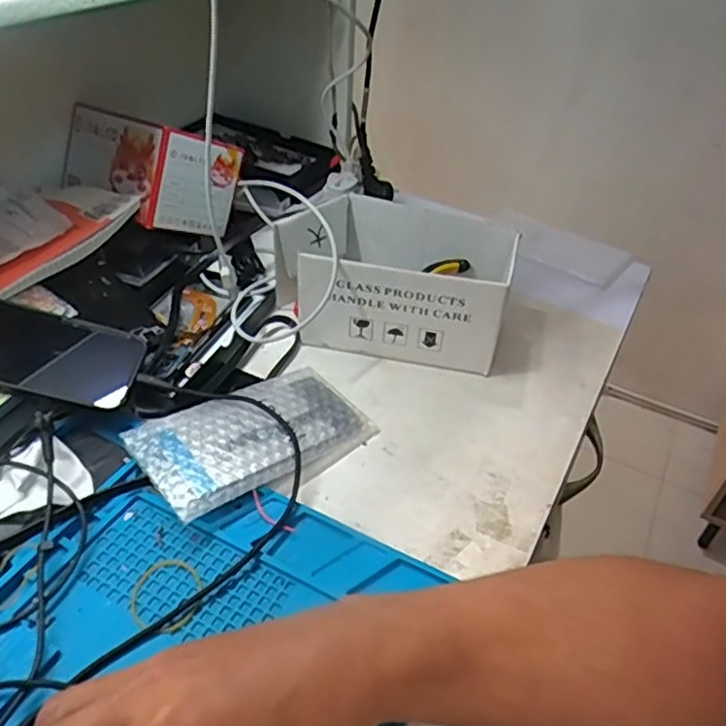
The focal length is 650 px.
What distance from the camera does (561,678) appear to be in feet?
1.04

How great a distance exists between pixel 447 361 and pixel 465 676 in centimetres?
31.1

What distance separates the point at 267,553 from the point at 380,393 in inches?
7.07

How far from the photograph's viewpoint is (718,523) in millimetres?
1247

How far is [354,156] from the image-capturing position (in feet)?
2.72

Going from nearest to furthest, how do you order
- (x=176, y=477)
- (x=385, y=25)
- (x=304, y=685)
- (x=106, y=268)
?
(x=304, y=685), (x=176, y=477), (x=106, y=268), (x=385, y=25)

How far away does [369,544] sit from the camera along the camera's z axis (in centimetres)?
43.1

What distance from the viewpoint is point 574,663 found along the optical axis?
1.061ft

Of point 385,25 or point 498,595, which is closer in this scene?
point 498,595

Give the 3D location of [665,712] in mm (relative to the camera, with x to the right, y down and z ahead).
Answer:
(151, 175, 325)

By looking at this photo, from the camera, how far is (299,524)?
0.44 m

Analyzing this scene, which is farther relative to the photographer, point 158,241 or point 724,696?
point 158,241

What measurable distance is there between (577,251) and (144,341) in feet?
1.62

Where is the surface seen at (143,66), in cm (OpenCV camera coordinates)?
(-24.5, -33.1, 72.4)

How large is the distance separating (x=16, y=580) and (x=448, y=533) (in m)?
0.28

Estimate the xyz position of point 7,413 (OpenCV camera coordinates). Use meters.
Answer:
(-0.259, 0.037, 0.472)

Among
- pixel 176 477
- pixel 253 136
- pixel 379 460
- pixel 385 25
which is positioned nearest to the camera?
pixel 176 477

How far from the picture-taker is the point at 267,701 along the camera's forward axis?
0.874 ft

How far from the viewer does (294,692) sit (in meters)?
0.27

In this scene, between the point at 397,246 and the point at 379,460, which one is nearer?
the point at 379,460

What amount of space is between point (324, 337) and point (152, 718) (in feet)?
1.24

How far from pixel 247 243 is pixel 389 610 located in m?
0.47

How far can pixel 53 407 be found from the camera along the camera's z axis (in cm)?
47.4
